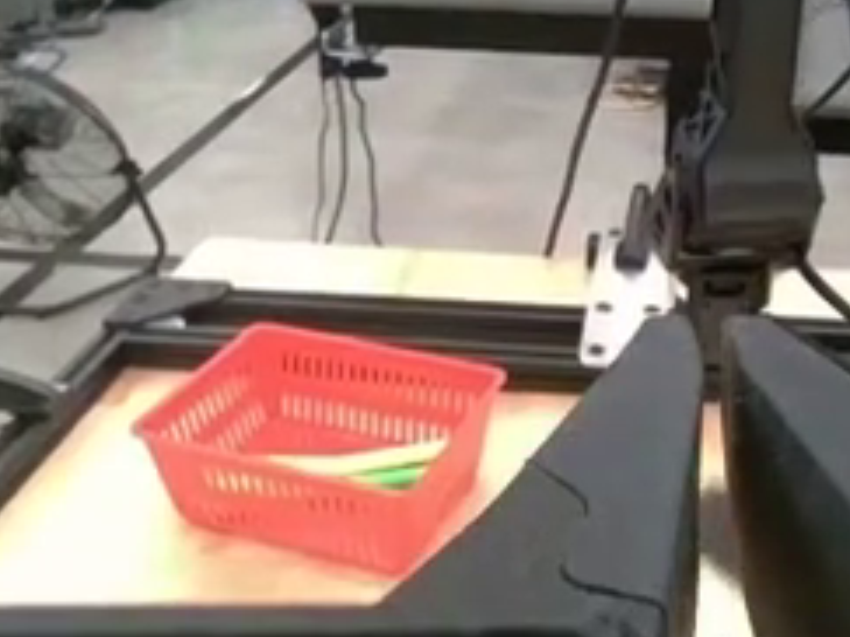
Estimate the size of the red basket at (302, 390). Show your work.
Physical size ~ 16.0 cm
Edges: (164, 402), (473, 479)
Size in pixels = sqrt((473 - 164)**2 + (479 - 402)**2) = 318 px
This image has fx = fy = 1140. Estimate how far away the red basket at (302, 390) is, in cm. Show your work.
Depth = focal length * physical size / size in pixels = 1140 * 16.0 / 318 = 57.4 cm
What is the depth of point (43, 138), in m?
2.41
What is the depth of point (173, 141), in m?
3.26
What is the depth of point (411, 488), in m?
0.51
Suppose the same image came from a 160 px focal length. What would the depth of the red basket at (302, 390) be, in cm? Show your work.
Depth = focal length * physical size / size in pixels = 160 * 16.0 / 318 = 8.1 cm
